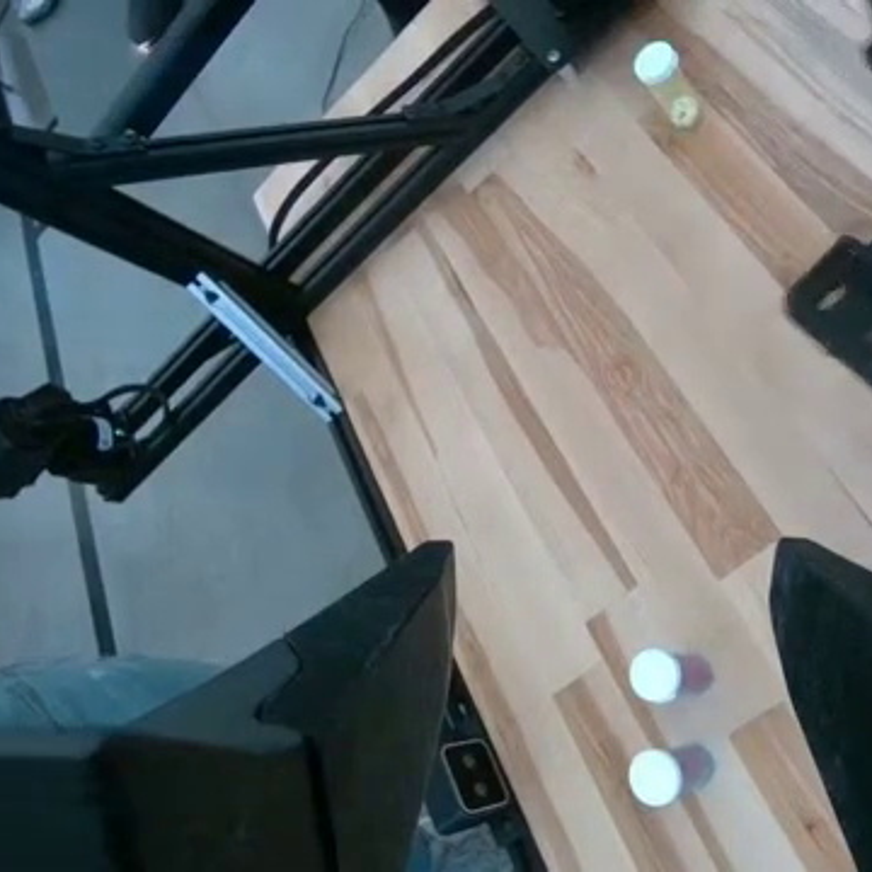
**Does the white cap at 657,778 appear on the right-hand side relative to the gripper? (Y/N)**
Y

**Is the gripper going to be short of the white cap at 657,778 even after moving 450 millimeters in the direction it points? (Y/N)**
N

